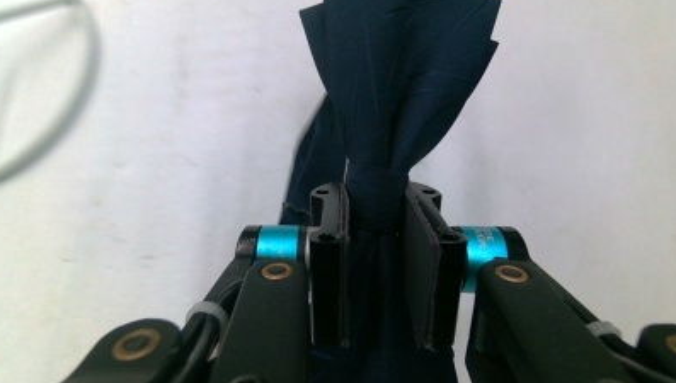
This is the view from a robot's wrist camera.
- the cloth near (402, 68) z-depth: 0.091 meters
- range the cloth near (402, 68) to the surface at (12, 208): 0.198 meters
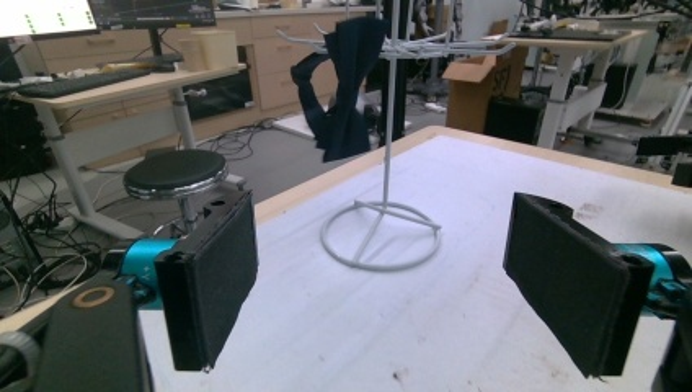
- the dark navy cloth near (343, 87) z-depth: 0.279 meters
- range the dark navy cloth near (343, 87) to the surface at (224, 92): 2.582 meters
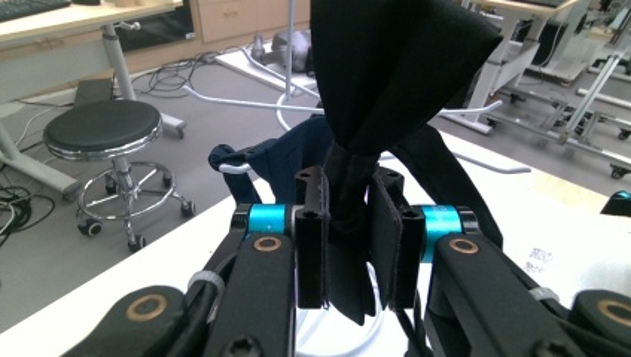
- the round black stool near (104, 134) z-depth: 0.914 meters
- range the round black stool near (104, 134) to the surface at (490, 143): 1.886 meters
